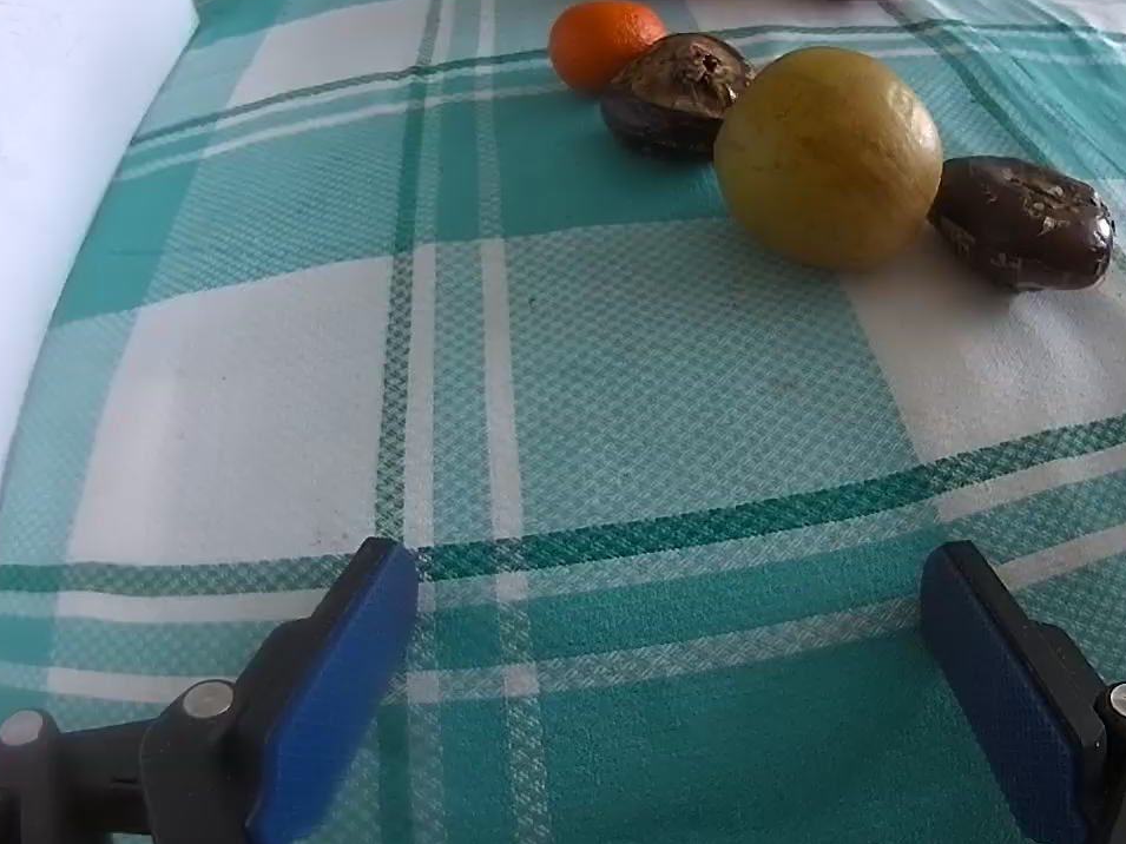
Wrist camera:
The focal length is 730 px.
(1) Hey, can you tell me if the yellow round fruit located at (830, 157) is narrower than 2 centimetres? (yes/no)
Solution: no
(2) In terms of the image's left and right, which way does the yellow round fruit located at (830, 157) go to reach the dark wrinkled fruit located at (1026, 225)?
Solution: right
